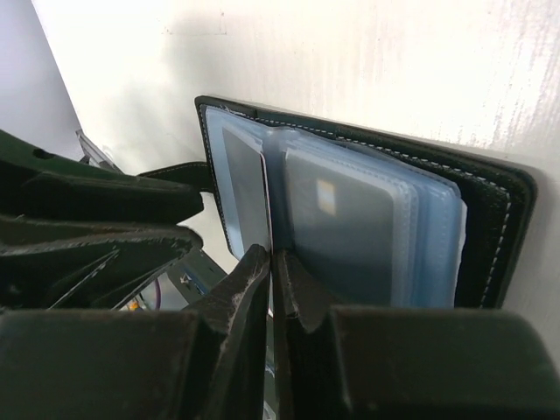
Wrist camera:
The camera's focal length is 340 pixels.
farther target (the surface at (227, 68), the surface at (553, 243)) = surface at (227, 68)
camera-to-surface at (67, 269) distance (centimeters) = 15.8
camera-nearest of the surface at (169, 157) and the surface at (45, 239) = surface at (45, 239)
the surface at (45, 239) → the surface at (437, 141) length (centimeters) = 15.4
the surface at (437, 141) camera depth (centimeters) = 8.7
distance camera to the surface at (262, 171) (centimeters) = 13.7
